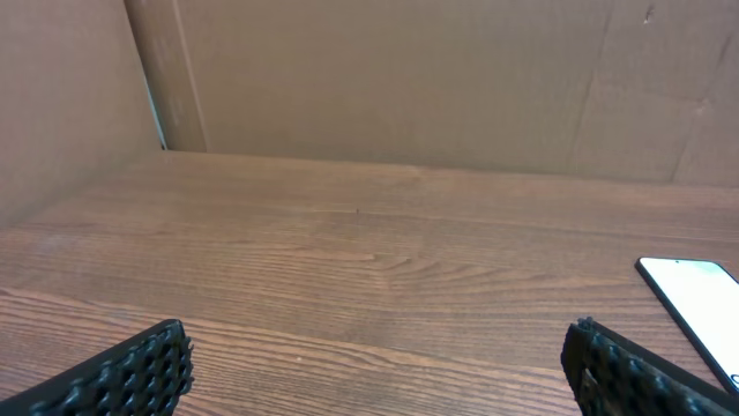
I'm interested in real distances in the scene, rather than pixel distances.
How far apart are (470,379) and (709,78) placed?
51.6cm

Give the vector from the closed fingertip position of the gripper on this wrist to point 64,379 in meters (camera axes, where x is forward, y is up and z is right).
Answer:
(-0.031, 0.004, -0.052)

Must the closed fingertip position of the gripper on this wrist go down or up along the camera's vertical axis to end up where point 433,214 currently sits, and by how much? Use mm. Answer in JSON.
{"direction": "up", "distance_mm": 27}

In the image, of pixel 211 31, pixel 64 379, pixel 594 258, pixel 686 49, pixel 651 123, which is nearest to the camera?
pixel 64 379

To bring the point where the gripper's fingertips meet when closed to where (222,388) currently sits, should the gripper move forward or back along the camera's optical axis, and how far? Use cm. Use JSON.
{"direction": "forward", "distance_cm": 17.6}

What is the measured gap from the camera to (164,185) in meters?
0.575

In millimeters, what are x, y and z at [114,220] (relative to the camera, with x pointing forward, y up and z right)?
(486, -15, -334)

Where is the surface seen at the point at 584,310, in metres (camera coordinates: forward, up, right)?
(0.329, -0.090, 0.189)

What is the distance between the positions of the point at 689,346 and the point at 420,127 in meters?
0.426

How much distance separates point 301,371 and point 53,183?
0.514 m

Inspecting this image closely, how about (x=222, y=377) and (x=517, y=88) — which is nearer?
(x=222, y=377)

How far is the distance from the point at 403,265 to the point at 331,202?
6.47 inches

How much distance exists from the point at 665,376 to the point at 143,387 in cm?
10.1

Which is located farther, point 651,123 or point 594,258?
point 651,123

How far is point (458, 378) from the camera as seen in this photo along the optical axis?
0.274 m

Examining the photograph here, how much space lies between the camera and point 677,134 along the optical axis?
524mm

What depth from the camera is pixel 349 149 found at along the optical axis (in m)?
0.652

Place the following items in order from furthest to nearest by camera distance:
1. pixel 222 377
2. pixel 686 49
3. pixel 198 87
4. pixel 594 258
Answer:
pixel 198 87
pixel 686 49
pixel 594 258
pixel 222 377

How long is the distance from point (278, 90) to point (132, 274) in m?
0.373

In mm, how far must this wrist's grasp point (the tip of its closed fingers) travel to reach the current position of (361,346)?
221

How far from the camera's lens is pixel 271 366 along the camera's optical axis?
28.7 centimetres

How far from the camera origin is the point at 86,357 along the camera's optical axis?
0.297 m

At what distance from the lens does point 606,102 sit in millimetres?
522

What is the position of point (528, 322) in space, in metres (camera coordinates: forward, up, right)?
(0.319, -0.097, 0.135)

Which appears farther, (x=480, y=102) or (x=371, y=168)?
(x=371, y=168)

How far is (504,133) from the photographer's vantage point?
0.576 meters

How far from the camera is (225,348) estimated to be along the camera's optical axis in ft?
0.995
